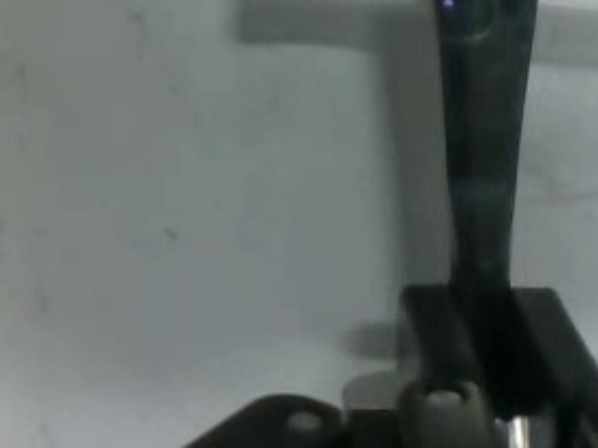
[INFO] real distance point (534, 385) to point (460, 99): 45 millimeters.
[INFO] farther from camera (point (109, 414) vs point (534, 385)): Point (109, 414).
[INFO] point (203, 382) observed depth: 217 millimeters.
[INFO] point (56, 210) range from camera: 213 millimeters.
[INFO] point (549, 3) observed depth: 203 millimeters.
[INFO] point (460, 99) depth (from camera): 184 millimeters.
